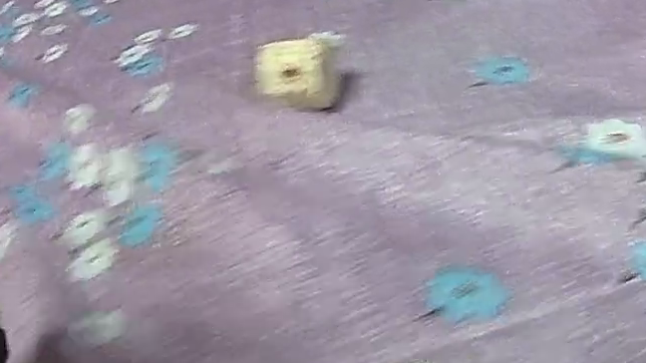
Q: Would you mind estimating how wide the small pale cube at (299, 75) is?
Options: 3.5 cm | 2.3 cm | 5.4 cm
A: 3.5 cm
Q: The small pale cube at (299, 75) — depth?
Options: 44.0 cm | 23.8 cm | 12.9 cm
A: 23.8 cm
